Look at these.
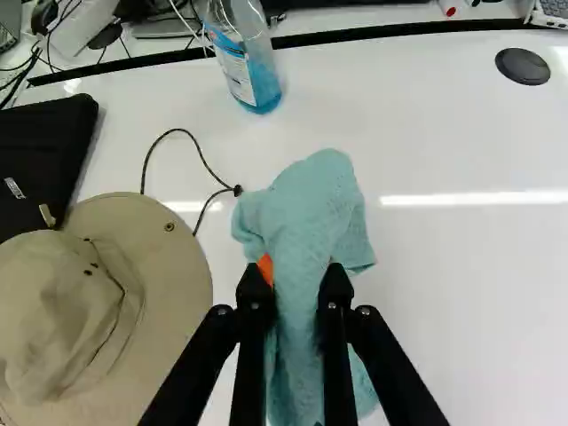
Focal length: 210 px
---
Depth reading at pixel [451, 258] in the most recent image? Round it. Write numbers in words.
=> twenty-five centimetres
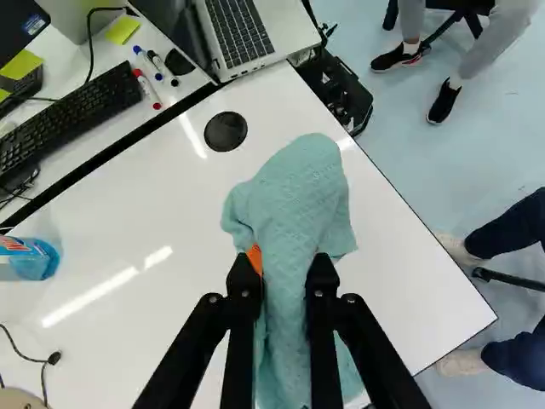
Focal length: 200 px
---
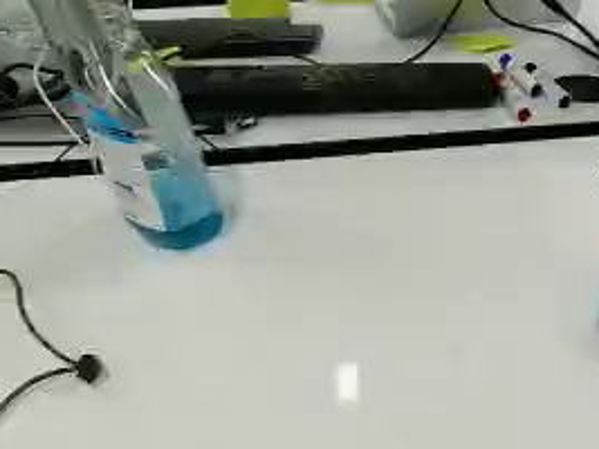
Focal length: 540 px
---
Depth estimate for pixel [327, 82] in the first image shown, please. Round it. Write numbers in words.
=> thirty-six centimetres
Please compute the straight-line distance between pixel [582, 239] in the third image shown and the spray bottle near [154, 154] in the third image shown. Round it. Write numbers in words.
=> thirty-five centimetres
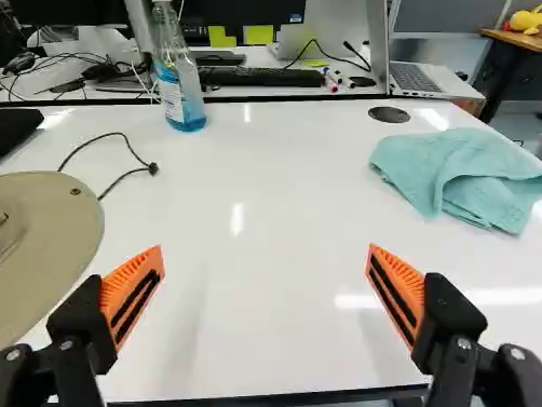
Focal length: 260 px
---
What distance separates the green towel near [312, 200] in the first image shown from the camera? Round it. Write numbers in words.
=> twelve centimetres
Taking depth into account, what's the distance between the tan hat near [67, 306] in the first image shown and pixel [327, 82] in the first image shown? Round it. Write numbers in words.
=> forty-five centimetres
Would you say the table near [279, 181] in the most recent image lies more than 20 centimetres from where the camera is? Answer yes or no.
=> yes
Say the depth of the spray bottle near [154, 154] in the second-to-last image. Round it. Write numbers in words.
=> forty-six centimetres
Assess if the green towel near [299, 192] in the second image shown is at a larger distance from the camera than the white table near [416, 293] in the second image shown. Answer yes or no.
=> no
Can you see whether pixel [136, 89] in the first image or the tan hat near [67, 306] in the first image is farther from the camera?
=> pixel [136, 89] in the first image
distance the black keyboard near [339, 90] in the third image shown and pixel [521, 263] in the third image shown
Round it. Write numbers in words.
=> thirty-six centimetres
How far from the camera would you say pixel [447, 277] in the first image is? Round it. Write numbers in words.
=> twenty-five centimetres
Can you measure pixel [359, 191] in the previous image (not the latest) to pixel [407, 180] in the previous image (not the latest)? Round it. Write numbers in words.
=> five centimetres
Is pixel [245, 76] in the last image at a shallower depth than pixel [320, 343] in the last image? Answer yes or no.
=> no
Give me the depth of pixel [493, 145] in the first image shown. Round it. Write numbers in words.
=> thirty centimetres
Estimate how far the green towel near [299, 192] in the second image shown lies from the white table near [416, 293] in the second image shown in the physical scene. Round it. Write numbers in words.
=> thirty centimetres
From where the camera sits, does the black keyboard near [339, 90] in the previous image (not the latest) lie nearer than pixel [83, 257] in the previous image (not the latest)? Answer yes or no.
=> no
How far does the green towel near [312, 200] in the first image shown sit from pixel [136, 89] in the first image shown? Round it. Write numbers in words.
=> forty-nine centimetres
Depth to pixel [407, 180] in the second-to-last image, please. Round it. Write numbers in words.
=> fifty-six centimetres
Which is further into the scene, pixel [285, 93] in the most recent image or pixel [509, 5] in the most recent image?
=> pixel [509, 5] in the most recent image
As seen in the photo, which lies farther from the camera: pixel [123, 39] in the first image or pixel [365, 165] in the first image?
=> pixel [123, 39] in the first image
